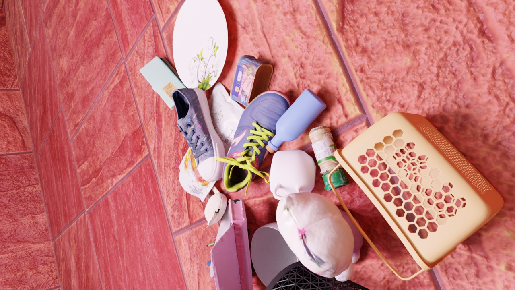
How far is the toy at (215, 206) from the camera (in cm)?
89.3
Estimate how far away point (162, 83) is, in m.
0.952
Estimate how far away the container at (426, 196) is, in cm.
50.1
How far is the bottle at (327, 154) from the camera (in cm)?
64.1
